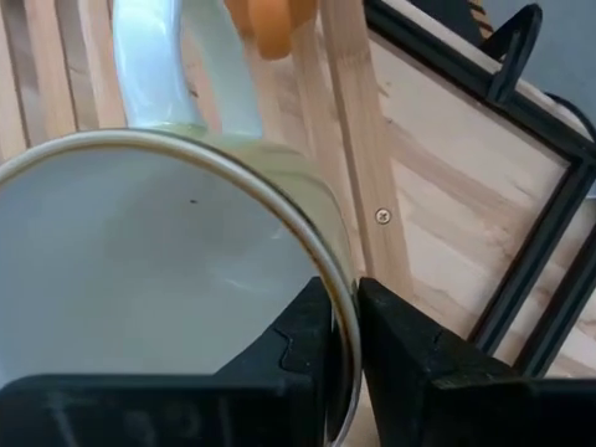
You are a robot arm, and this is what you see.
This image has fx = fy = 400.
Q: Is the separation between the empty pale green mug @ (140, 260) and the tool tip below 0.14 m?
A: yes
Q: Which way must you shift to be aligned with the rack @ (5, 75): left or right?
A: left
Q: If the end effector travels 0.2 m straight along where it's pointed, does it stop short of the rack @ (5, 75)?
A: no
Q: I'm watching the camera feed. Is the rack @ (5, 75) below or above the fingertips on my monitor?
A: above
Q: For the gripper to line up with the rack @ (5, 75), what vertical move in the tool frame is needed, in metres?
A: up 0.057
